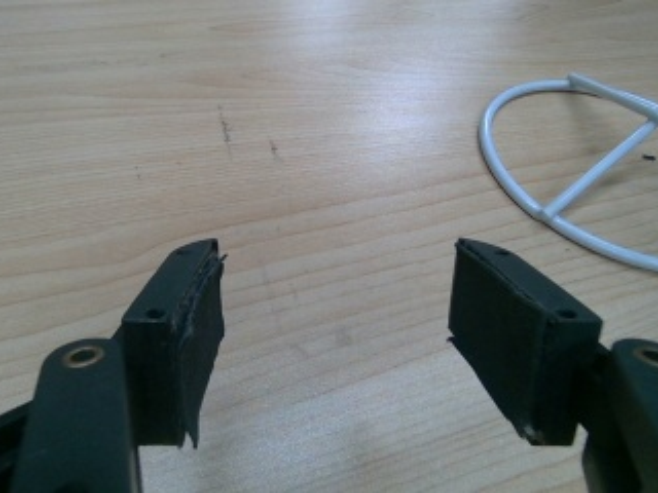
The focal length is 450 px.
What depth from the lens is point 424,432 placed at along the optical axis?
0.471 feet

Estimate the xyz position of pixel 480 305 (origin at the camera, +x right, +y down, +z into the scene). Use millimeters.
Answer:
(31, 12, 94)

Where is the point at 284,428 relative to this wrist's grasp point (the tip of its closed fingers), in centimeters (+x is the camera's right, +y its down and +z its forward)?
(-1.4, 5.5, 2.6)

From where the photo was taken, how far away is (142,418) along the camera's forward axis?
7.0cm

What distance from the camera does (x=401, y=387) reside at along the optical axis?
152mm

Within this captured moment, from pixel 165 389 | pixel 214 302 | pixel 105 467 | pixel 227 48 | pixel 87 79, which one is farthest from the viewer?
pixel 227 48

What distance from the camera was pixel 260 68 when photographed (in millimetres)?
254

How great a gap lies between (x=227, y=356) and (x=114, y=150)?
11.7 cm

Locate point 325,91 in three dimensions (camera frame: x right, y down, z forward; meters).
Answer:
(-0.002, -0.086, 0.248)

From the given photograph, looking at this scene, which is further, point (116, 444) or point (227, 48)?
point (227, 48)

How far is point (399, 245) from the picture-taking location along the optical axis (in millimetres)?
189

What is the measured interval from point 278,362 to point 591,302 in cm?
12.5

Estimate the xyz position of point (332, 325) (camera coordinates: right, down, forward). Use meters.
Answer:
(0.001, 0.029, 0.162)

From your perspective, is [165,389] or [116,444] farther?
[165,389]

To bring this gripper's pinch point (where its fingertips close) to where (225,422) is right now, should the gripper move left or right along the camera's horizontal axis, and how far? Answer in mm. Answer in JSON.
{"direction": "left", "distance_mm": 32}

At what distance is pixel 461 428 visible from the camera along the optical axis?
0.15m

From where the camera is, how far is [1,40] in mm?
242

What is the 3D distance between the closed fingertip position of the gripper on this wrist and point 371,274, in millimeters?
68

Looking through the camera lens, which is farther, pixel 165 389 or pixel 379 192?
pixel 379 192

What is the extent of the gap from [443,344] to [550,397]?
88 mm

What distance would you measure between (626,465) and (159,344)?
0.07 meters

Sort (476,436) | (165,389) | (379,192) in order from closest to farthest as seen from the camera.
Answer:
(165,389)
(476,436)
(379,192)

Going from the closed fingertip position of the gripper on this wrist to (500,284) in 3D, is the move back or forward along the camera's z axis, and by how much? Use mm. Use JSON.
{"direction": "back", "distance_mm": 25}

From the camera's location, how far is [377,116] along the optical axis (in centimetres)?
24.0

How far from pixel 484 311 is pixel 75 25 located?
0.29 meters

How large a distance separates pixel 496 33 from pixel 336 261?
231 mm

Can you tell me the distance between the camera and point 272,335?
0.16m
